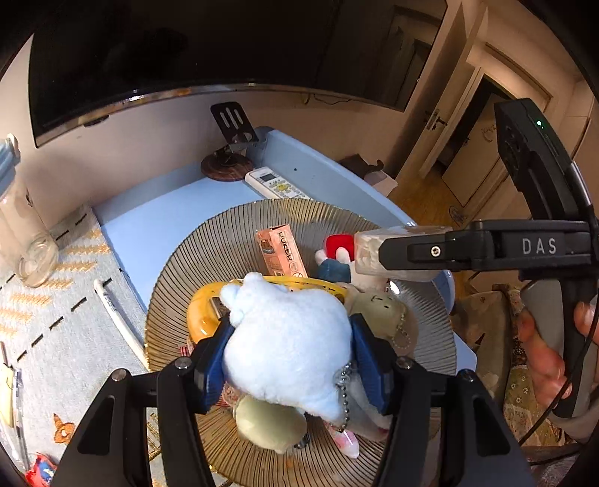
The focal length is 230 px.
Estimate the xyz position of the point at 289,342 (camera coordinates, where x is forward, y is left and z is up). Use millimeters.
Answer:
(87, 2, -35)

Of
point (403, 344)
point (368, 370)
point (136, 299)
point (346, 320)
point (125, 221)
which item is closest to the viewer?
point (368, 370)

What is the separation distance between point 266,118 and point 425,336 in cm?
45.8

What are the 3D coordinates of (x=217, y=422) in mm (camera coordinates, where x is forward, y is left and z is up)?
(128, 57, -122)

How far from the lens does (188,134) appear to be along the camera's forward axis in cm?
30.3

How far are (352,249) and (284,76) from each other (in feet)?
0.789

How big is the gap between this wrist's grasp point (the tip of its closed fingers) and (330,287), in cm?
5.7

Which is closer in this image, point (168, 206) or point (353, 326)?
point (353, 326)

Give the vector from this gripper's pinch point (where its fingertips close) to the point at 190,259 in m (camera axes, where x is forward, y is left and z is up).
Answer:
(0.046, 0.086, 0.031)

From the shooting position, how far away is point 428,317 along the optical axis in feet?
0.713

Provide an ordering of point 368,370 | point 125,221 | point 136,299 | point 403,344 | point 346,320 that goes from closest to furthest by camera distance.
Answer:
1. point 368,370
2. point 346,320
3. point 403,344
4. point 136,299
5. point 125,221

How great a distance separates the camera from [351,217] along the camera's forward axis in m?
0.254

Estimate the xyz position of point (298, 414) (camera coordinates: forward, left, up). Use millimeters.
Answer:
(133, -2, -111)

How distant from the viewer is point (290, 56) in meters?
0.216

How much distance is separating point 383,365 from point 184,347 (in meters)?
0.140

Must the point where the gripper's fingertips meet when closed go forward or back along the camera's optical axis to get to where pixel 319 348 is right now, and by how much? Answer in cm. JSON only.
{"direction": "back", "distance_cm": 4.3}

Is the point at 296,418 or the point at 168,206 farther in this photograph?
the point at 168,206

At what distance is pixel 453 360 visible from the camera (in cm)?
18.3

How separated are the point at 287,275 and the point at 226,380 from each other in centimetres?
13.1

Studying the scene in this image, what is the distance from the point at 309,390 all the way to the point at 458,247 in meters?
0.100

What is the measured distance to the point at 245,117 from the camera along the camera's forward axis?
32.8cm

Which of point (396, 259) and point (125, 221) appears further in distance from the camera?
point (125, 221)

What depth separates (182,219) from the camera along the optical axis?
0.933 ft

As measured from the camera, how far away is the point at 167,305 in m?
0.148

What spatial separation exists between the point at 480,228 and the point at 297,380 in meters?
0.109

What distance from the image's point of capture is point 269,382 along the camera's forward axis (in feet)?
0.264

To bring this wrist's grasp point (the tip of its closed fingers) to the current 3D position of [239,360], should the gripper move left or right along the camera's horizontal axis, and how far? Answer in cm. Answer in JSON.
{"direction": "left", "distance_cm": 2.2}
